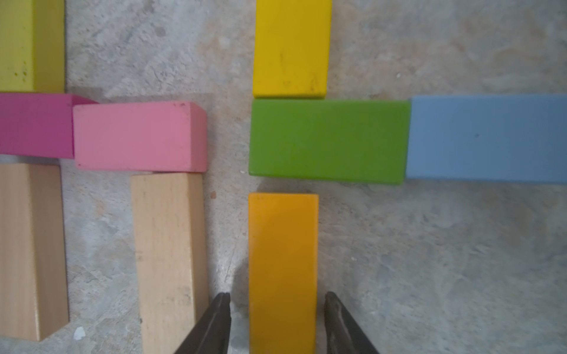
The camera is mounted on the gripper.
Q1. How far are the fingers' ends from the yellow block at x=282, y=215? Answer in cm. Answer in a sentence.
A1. The yellow block at x=282, y=215 is 4.1 cm away.

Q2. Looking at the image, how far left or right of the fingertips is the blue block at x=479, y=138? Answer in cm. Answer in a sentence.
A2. I'd say 7.3 cm to the right.

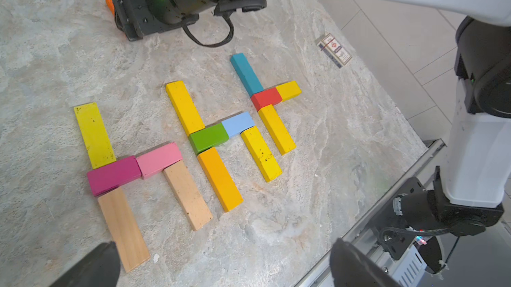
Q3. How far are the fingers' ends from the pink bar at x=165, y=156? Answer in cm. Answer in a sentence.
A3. The pink bar at x=165, y=156 is 24.9 cm away.

